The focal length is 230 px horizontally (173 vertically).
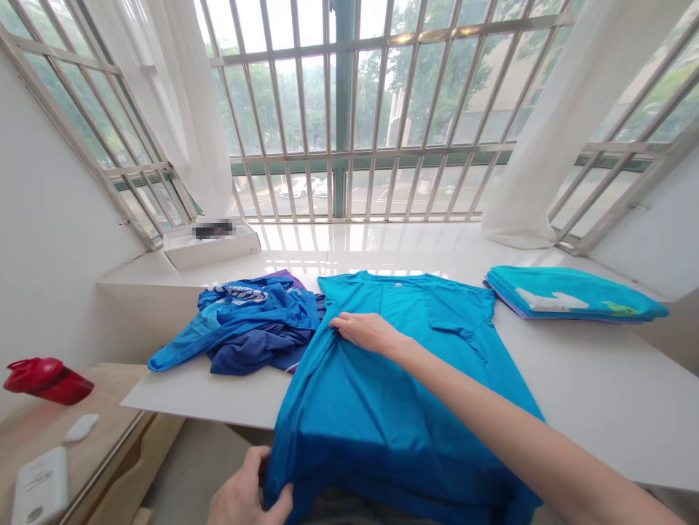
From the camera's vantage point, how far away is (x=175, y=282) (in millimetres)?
731

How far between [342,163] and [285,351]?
1.070 metres

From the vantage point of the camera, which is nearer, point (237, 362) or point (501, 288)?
point (237, 362)

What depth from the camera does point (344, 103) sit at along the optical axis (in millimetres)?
893

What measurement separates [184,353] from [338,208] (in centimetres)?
107.4

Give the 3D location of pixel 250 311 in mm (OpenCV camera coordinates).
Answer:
(-208, 136, 441)

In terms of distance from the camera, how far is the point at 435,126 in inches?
37.14

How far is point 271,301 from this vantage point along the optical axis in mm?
473

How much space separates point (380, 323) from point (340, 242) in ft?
3.326

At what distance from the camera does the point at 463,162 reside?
1.052m

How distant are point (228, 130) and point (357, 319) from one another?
111.4 centimetres

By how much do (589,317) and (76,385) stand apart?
1.284 meters

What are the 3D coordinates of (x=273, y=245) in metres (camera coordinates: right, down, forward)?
(-0.496, -0.149, 1.397)

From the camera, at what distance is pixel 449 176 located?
1.092 meters

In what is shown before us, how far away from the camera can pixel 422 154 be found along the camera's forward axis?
103.0cm

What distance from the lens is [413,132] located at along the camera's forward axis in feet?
3.141

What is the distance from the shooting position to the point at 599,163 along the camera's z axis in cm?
89.3

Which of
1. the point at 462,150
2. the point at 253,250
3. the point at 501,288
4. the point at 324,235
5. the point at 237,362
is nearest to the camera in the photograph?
the point at 237,362

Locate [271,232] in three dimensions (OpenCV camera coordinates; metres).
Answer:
(-0.488, -0.240, 1.319)

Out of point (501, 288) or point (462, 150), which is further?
point (462, 150)

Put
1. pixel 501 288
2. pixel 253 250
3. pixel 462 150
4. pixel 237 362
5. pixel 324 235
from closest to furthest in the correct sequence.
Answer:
pixel 237 362 → pixel 501 288 → pixel 253 250 → pixel 462 150 → pixel 324 235

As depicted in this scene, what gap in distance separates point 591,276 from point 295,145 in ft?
3.730

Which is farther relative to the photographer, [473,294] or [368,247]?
[368,247]
